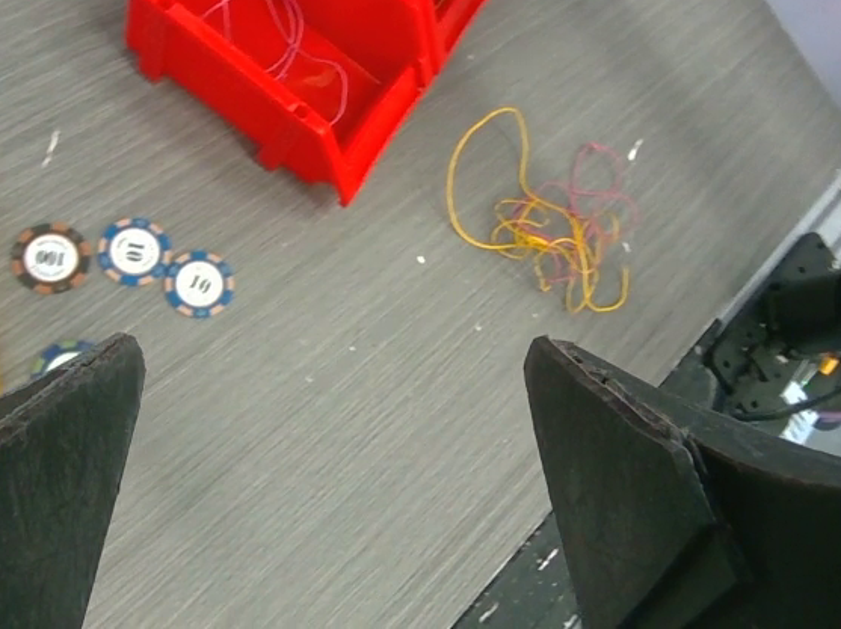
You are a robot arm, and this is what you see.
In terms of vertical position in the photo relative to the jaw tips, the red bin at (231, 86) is further up.
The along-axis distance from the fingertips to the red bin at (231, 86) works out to 0.24 m.
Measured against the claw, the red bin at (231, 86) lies left.
